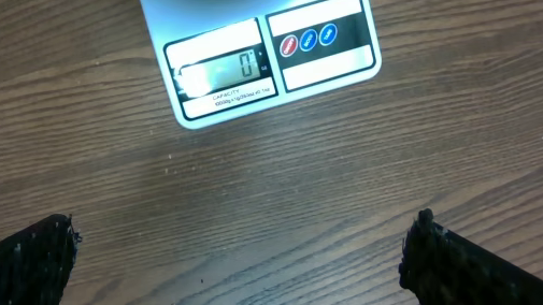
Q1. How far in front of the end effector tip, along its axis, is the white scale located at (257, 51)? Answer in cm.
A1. About 16.6 centimetres.

